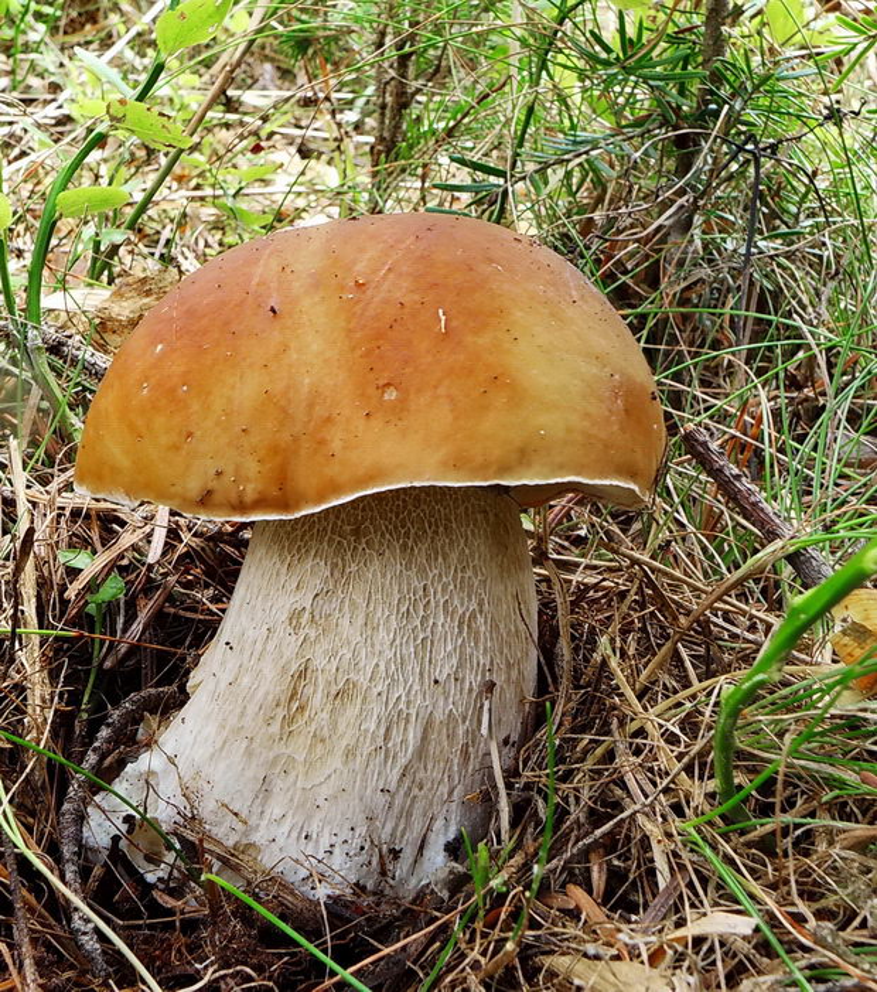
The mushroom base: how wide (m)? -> 0.074 m.
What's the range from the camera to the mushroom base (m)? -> 0.288 m.
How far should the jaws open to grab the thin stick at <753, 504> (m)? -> 0.006 m.
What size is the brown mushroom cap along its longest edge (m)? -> 0.107 m.
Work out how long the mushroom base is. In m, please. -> 0.111 m.
